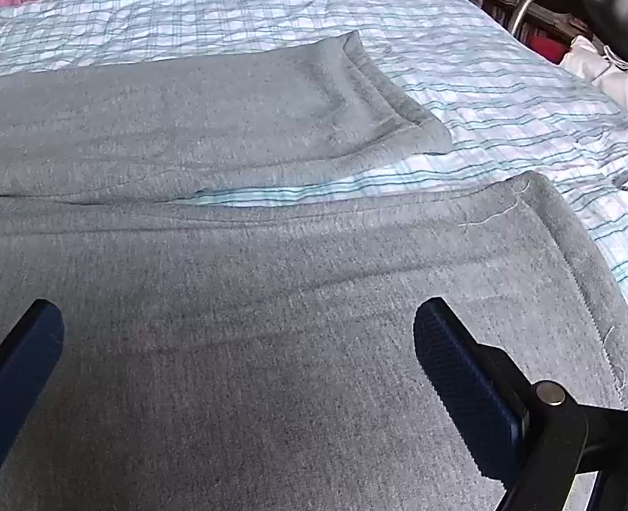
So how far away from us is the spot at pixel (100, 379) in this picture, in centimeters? 15.7 cm.
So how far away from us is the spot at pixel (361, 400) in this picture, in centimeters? 16.5 cm.
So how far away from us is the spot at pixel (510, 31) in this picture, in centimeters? 77.6 cm.
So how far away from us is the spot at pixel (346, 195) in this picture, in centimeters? 29.2 cm.
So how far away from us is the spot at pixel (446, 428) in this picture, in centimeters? 15.9 cm.
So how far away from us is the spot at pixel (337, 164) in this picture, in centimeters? 30.4 cm.
